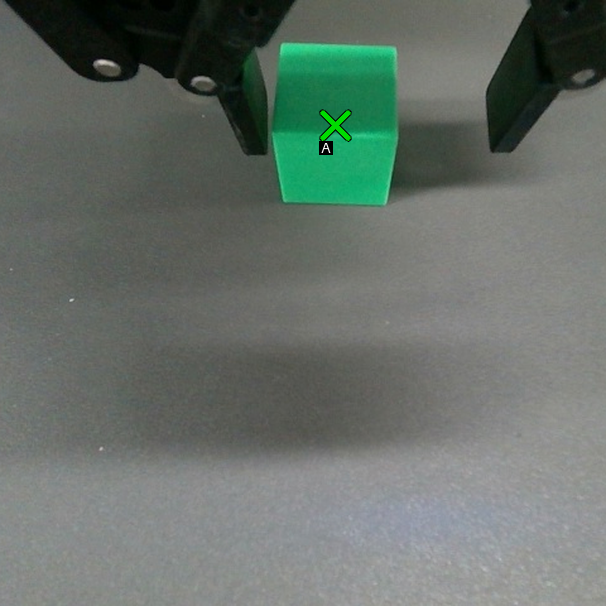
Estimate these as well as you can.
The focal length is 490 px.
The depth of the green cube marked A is 131 millimeters.
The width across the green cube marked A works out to 33 millimeters.
